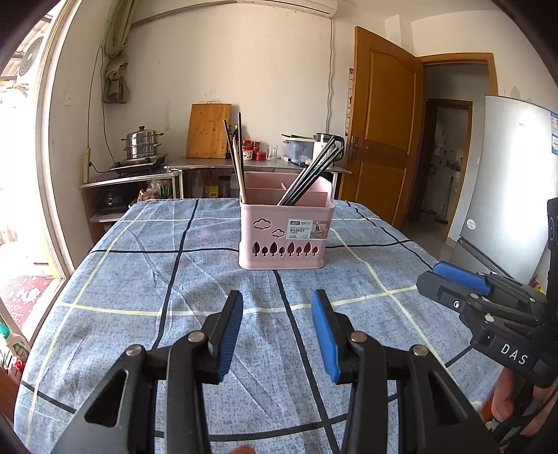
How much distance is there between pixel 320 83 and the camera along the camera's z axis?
141.0 cm

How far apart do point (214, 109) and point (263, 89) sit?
41.5 cm

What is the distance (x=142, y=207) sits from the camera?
53.5cm

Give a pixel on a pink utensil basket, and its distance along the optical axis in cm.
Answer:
[284, 236], 32.8 cm

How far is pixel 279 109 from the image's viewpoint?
1464 millimetres

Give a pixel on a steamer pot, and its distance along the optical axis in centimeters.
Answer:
[141,145], 107.3 centimeters

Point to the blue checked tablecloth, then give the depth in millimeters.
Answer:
(140, 297), 249 millimeters

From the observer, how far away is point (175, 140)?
55.07 inches

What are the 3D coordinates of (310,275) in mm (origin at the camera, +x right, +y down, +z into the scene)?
(56, 56, 337)

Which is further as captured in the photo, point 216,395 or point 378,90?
point 378,90

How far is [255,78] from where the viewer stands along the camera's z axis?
1.31 metres

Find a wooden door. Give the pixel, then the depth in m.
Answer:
(384, 129), 1.353 m

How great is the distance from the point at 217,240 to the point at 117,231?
0.852ft

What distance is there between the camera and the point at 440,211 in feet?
10.02

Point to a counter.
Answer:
(258,162)

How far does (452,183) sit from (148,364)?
174.17 inches

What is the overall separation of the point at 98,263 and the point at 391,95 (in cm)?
193.7

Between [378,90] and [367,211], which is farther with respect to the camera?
[378,90]

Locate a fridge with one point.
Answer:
(513, 182)

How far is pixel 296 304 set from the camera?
27.5 centimetres

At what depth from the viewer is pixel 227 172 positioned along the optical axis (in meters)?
1.52

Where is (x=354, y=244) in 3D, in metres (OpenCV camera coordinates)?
(0.171, 0.009, 0.443)

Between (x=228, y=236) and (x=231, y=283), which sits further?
(x=228, y=236)
